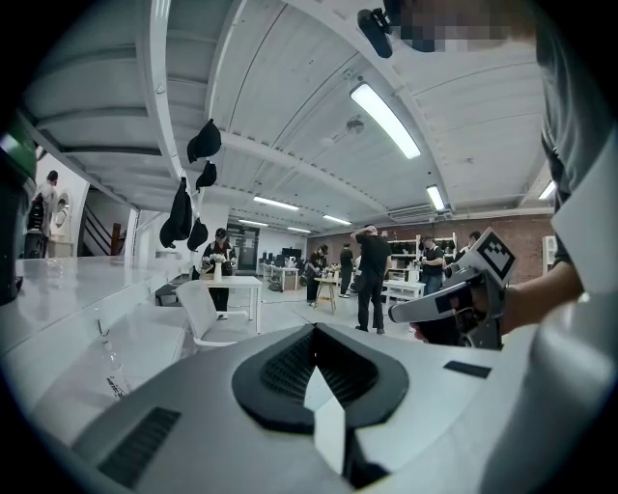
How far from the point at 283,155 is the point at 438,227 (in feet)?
14.319

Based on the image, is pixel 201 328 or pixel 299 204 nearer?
pixel 201 328

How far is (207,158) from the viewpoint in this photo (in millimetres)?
884

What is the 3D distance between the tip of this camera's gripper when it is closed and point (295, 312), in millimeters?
3030

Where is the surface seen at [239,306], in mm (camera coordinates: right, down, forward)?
(-1525, 1189, 2780)

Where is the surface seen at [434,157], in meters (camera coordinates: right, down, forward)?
(1.760, -1.341, 1.522)

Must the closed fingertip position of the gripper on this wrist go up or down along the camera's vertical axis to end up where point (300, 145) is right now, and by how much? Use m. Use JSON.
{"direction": "up", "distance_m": 1.713}

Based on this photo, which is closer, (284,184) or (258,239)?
(284,184)

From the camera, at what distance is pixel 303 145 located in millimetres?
2004

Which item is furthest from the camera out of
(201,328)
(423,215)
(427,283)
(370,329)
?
(423,215)

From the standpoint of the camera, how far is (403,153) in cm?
184.8

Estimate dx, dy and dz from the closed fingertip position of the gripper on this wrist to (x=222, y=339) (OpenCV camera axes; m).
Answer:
(-0.718, 0.654, 0.831)

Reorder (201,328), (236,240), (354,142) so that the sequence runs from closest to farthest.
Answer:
(201,328)
(354,142)
(236,240)

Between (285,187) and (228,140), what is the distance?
180.2 centimetres

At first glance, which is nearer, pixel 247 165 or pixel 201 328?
pixel 201 328

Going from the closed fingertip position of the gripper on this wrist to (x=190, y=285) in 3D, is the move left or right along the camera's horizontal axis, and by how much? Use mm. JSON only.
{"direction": "left", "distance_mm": 900}

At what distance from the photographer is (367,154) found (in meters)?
2.055

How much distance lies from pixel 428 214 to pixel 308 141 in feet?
11.986

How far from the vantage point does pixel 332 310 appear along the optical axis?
9.877 feet

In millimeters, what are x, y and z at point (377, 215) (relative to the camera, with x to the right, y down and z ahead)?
(2053, -1099, 4323)

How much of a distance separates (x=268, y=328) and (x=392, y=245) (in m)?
4.037

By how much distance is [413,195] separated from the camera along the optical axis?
3018 millimetres

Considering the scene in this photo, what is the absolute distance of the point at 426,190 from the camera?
2677 millimetres

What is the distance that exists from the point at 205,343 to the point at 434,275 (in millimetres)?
3499

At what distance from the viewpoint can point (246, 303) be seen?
3.020m

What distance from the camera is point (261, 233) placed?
4.751 meters

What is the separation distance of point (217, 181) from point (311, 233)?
10.691 feet
